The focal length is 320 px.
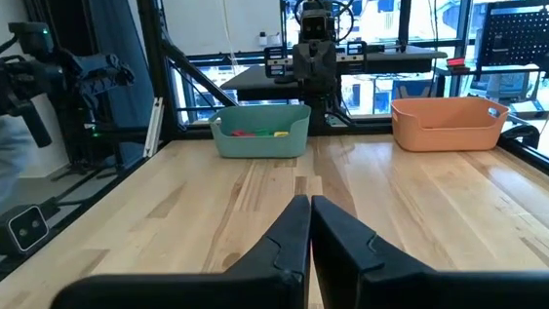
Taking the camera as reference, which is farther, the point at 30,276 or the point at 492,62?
the point at 492,62

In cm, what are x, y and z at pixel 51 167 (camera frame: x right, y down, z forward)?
(-198.5, 11.2, 285.3)

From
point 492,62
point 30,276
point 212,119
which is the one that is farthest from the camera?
point 492,62

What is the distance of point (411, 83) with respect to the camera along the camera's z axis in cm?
312.4

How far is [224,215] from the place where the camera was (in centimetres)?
44.6

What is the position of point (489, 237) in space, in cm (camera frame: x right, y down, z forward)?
(25.2, 9.7, 36.3)

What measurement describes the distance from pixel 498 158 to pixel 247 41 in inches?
110.38

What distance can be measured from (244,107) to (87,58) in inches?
16.44

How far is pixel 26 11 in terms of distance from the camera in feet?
8.076

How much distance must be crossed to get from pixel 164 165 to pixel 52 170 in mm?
2830

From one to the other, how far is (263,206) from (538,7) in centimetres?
232.0

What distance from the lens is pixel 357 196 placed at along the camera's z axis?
0.475m

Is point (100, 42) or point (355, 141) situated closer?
point (355, 141)

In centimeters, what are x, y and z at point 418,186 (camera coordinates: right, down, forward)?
(22.6, 5.0, 48.8)

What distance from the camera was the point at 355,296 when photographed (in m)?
0.060

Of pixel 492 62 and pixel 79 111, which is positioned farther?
pixel 492 62

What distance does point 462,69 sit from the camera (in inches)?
83.16

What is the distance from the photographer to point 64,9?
2455 millimetres

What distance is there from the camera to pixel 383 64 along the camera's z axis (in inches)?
41.04

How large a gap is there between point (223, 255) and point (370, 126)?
50.7cm

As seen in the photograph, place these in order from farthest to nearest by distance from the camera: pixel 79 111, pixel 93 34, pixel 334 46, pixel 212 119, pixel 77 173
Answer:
pixel 77 173
pixel 93 34
pixel 79 111
pixel 212 119
pixel 334 46

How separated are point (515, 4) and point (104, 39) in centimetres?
280.8

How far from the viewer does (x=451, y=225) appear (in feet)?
1.274
